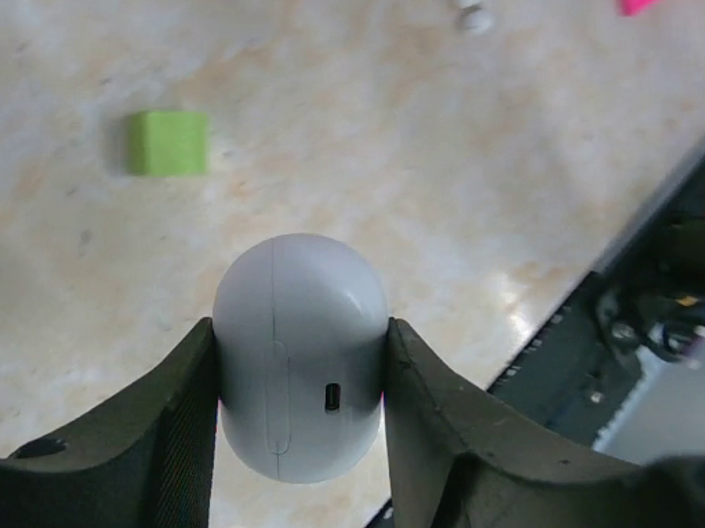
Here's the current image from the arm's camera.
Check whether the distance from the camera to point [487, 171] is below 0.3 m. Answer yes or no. No
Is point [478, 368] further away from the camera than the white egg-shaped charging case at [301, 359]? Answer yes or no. Yes
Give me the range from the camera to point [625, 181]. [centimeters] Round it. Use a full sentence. Point [625, 181] is at a depth of 46 cm.
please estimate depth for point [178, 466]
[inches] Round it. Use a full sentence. The distance from the camera to point [178, 466] is 4 in.
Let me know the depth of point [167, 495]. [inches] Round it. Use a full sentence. Point [167, 495] is at a depth of 3 in.
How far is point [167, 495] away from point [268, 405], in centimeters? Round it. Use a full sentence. Going straight from point [167, 495] to point [268, 405] covers 5 cm.
